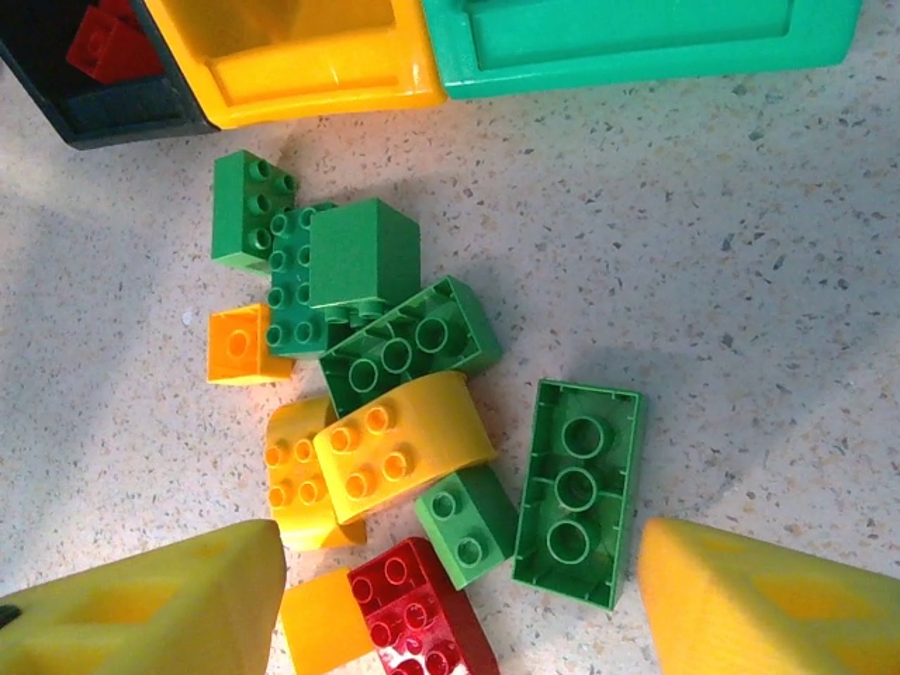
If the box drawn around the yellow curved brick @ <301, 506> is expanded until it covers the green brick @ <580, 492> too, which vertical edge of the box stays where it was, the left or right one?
left
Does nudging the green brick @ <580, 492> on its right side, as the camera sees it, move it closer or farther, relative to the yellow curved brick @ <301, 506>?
closer
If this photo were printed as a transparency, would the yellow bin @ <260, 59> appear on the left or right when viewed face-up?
left
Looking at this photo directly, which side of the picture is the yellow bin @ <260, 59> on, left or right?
left
